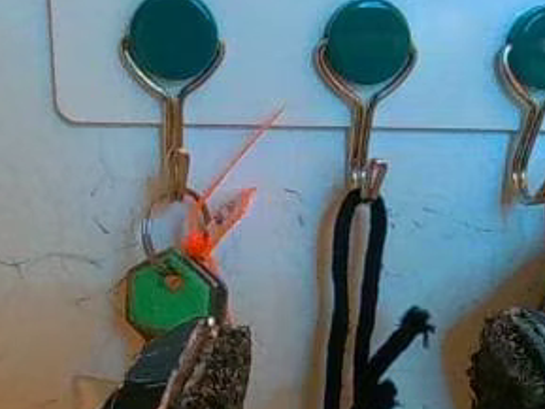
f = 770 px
distance camera to the black lanyard @ 355,345: 14.7 centimetres
camera range to the point at 491,234: 14.7 centimetres
depth of the green key @ 170,298: 13.3 centimetres
camera-to-point at 214,202 distance: 13.9 centimetres
the point at 187,70 depth from viewpoint: 12.8 centimetres
real distance the green key @ 170,298 to the point at 214,202: 1.9 centimetres
